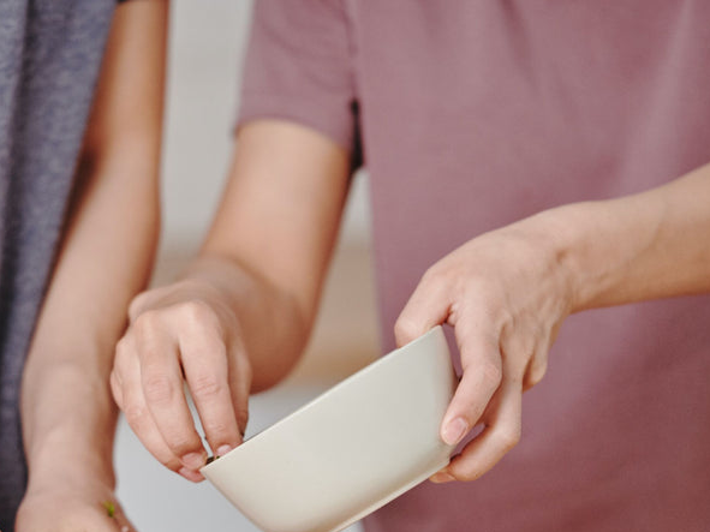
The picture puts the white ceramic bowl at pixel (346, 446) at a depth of eighty-six centimetres.
